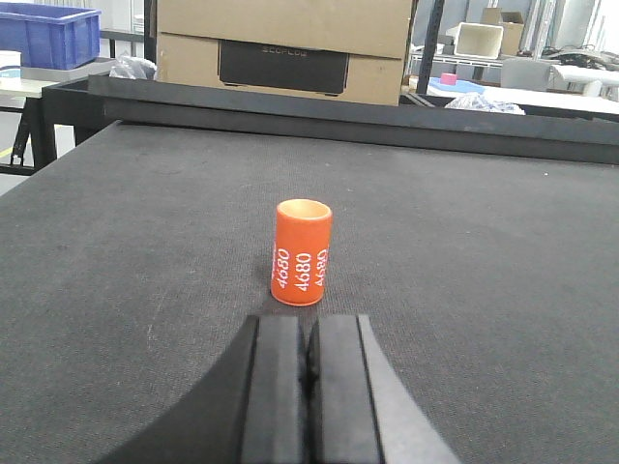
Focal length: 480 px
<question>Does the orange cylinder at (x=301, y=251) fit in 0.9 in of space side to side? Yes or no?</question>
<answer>No.</answer>
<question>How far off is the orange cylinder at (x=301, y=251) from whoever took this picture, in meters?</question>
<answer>0.376 m.</answer>
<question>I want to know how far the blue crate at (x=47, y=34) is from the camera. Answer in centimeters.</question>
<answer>131.4 cm.</answer>
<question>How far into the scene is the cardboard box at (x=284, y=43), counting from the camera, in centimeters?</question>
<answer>86.9 cm.</answer>
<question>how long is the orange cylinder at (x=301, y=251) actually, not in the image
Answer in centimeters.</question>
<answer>8.9 cm.</answer>
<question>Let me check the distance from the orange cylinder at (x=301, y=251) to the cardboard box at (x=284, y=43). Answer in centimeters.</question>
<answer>59.7 cm.</answer>
